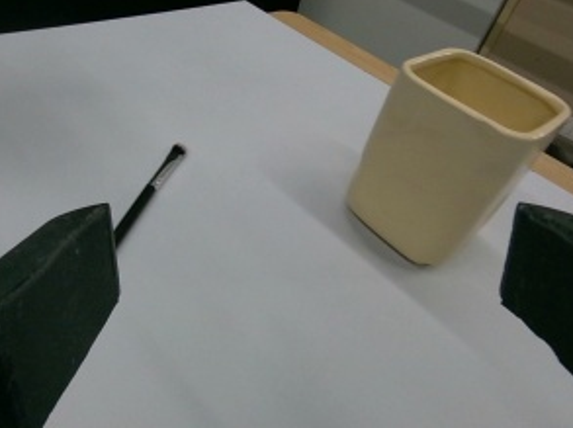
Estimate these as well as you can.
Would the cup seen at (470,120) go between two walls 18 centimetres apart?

Yes

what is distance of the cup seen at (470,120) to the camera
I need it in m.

It's 0.208 metres away.

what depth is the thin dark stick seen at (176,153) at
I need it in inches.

12.1 inches, roughly.

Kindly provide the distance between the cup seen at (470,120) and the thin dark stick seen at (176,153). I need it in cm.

Around 19.4 centimetres.

